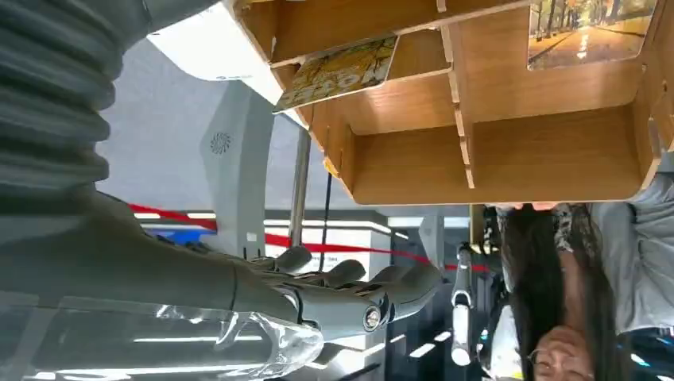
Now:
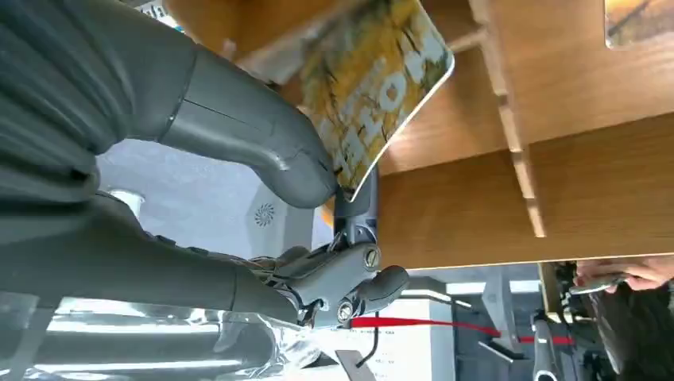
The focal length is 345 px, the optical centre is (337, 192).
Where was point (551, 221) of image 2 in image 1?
[480, 178]
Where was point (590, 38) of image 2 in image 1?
[518, 63]
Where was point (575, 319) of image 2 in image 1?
[492, 250]
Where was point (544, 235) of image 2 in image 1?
[474, 187]
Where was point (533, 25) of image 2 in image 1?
[486, 48]
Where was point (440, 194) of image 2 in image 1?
[407, 153]
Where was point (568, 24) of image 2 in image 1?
[508, 50]
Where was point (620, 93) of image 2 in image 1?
[534, 97]
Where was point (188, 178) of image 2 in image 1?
[132, 100]
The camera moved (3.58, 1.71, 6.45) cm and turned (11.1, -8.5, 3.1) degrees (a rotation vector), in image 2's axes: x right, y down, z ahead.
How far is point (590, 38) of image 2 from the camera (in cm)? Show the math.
Same point in image 1: (518, 63)
Lens distortion: small
Corrected for the turn = (518, 63) rotated by (-11.1, 8.5, -3.1) degrees = (570, 116)
Shift in y = 116 - 38 = 78 px
Pixels from centre = 116 - 192 = -76 px
Depth = (focal length * move down - pixels from centre * move ahead) / shift = (345 * 1.71 - (-76) * 6.45) / 78 = (589.95 - (-490.2)) / 78 = 1080.15 / 78 = 13.8 cm
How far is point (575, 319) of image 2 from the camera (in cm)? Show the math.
Same point in image 1: (492, 250)
Lens distortion: small
Corrected for the turn = (492, 250) rotated by (-11.1, 8.5, -3.1) degrees = (575, 319)
Shift in x = 575 - 575 = 0 px, too small to triangulate
Depth by eye ≈ 160.0 cm
